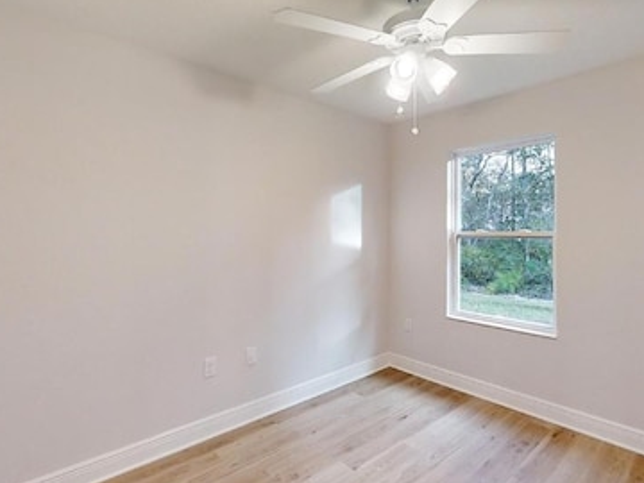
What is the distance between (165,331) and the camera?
2466mm

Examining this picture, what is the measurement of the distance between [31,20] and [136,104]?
54cm

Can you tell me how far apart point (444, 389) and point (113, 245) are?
8.28ft

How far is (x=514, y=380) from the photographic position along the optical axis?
2.94 metres

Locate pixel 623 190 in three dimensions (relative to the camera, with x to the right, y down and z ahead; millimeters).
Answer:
(1773, -302, 2380)

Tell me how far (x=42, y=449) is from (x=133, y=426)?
0.40 meters

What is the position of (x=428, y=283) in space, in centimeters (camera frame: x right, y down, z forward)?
(90, 34, 352)

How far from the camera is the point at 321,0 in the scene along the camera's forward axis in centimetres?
180

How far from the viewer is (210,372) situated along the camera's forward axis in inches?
105

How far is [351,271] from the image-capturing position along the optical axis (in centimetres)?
351

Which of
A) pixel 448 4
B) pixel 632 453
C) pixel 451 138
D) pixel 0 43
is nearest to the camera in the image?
pixel 448 4

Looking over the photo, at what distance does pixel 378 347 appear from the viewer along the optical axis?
3.78 metres

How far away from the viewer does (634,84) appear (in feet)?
7.54

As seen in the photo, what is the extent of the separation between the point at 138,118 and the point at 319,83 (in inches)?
45.3

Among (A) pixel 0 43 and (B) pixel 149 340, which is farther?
(B) pixel 149 340

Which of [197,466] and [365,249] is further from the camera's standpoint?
[365,249]

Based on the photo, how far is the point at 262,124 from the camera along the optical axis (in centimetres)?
287

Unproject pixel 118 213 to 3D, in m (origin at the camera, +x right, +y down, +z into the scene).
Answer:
(-1.04, -0.15, 2.28)

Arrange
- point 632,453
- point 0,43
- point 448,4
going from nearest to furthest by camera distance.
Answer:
1. point 448,4
2. point 0,43
3. point 632,453

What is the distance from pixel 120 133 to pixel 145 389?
1.36 m

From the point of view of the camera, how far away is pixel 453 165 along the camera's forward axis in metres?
3.37

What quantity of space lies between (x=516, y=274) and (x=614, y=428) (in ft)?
3.55
